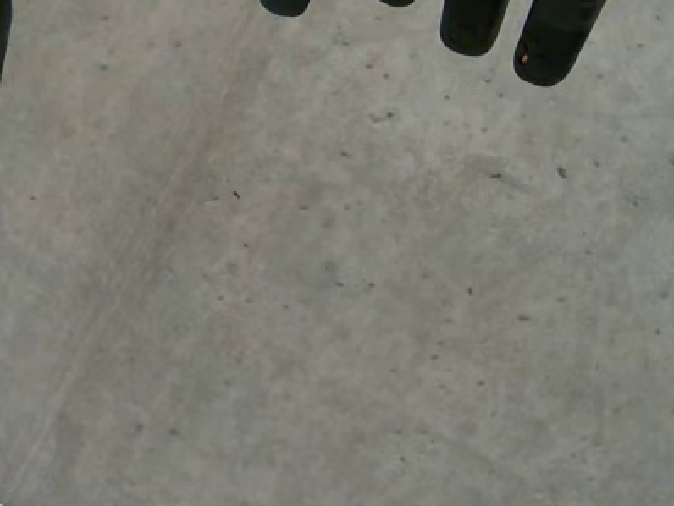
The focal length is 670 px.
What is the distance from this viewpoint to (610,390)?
686mm

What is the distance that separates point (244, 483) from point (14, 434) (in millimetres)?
267

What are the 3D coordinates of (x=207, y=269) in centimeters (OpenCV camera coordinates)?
(-14.1, 1.8, 71.7)

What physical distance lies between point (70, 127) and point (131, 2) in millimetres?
162

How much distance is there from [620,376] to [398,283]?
0.231 meters

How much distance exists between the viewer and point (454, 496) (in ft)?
2.256

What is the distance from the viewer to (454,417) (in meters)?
0.692

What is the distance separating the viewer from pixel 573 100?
0.707m

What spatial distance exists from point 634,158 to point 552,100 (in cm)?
9.8

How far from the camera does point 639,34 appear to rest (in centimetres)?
70.8

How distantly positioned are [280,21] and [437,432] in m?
0.469

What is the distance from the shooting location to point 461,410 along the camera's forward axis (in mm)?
693

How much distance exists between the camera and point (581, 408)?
68.7 centimetres

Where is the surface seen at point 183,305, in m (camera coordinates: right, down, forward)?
(-0.167, 0.057, 0.716)

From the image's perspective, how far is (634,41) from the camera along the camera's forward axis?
2.324ft

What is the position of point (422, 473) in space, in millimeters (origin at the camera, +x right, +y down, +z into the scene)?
(84, 221, 691)

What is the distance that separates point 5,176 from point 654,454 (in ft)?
2.447

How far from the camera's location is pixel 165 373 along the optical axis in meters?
0.712
